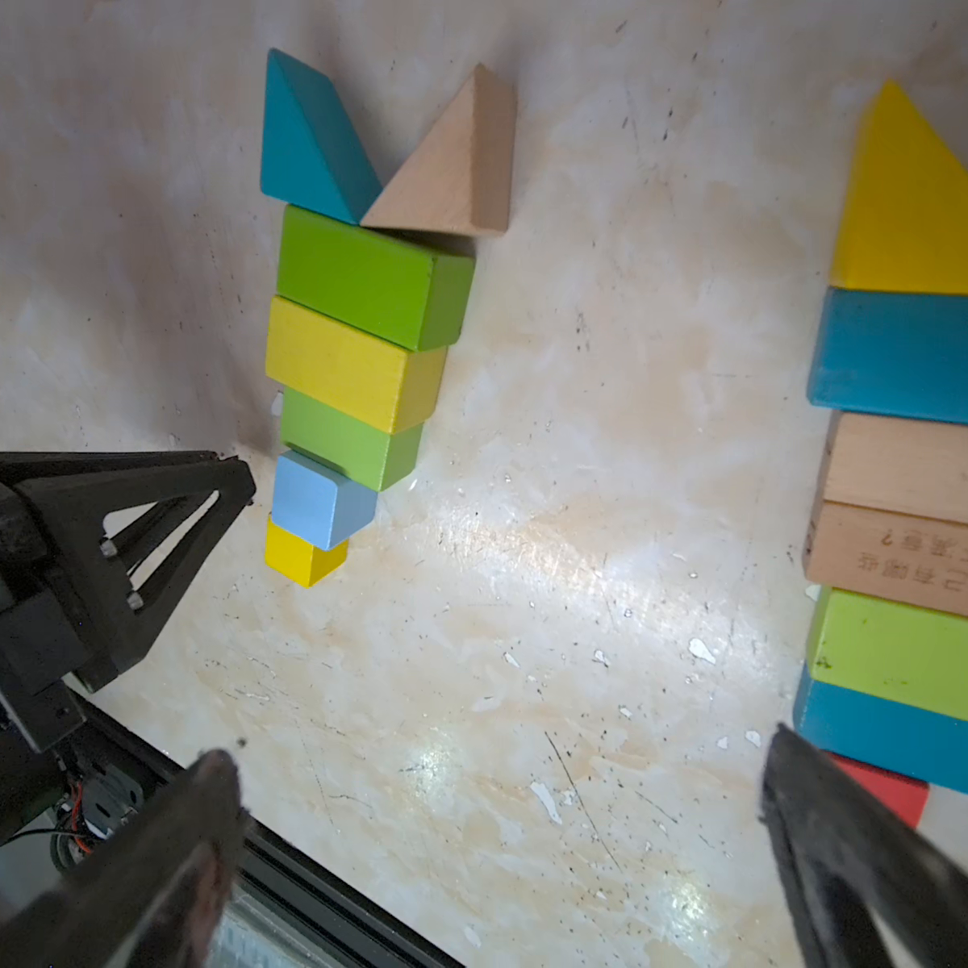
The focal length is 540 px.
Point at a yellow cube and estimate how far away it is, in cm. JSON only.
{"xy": [304, 562], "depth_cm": 22.7}
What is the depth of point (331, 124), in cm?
18.4
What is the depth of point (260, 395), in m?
0.250
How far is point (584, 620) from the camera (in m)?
0.214
